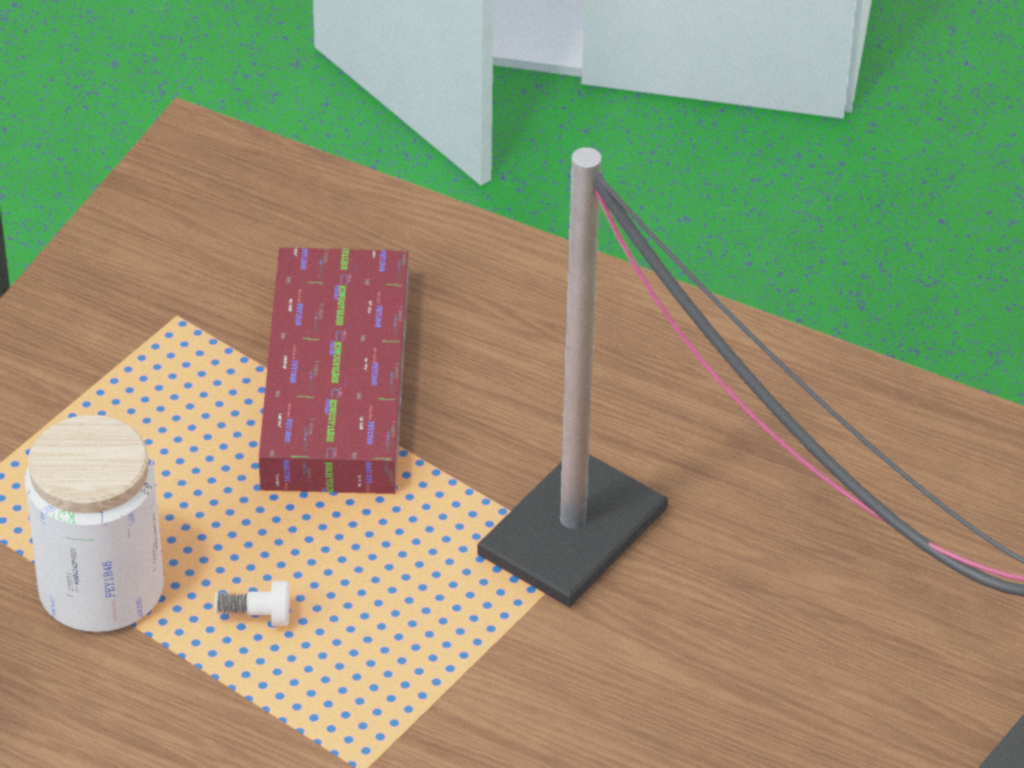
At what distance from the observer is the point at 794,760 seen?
244.6 centimetres

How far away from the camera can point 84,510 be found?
242.3 centimetres

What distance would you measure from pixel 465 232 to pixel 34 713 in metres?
0.547

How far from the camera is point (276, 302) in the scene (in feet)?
8.811

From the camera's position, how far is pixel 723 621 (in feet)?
8.296

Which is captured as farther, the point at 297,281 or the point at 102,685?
the point at 297,281

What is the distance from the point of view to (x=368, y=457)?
258.0cm

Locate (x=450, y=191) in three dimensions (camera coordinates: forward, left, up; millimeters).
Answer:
(3899, 65, 203)

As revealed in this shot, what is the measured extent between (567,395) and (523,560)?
137 millimetres

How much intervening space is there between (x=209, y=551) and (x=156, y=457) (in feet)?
0.322

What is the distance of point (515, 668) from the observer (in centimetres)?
249.7

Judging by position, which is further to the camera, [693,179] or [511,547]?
[693,179]

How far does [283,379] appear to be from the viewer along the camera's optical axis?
103.61 inches

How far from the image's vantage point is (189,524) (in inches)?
101.69

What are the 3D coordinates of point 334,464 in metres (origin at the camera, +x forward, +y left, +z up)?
(2.583, 0.124, -0.056)

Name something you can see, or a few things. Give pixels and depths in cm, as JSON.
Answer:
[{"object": "bolt", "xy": [258, 603], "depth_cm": 250.6}, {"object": "jar", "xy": [94, 523], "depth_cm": 242.9}]

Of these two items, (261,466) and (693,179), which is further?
(693,179)

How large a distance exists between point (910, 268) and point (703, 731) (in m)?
1.438
